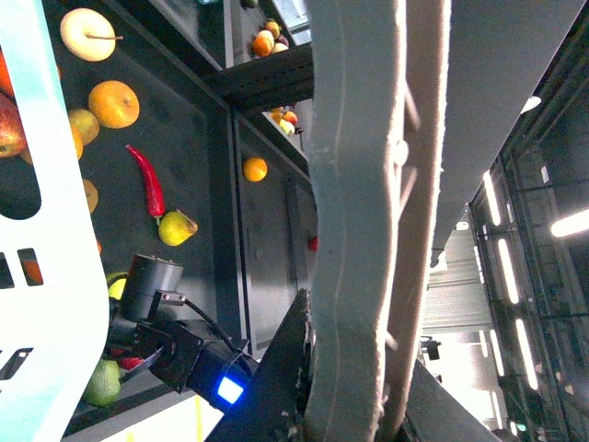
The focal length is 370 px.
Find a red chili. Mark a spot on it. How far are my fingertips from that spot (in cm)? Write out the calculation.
Where the fingertips would meet: at (326, 301), depth ≈ 10.2 cm
Red chili: at (147, 180), depth ≈ 73.2 cm
Ahead = object depth − fingertip depth = 73.2 − 10.2 = 63.0 cm
Right of the fingertips ≈ -30.2 cm
Down from the fingertips ≈ -11.0 cm
Total distance = √(ahead² + right² + down²) = √(63.0² + (-30.2)² + (-11.0)²) = 70.7 cm
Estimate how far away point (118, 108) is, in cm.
63.0
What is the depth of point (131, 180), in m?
0.707
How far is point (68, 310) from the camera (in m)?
0.216
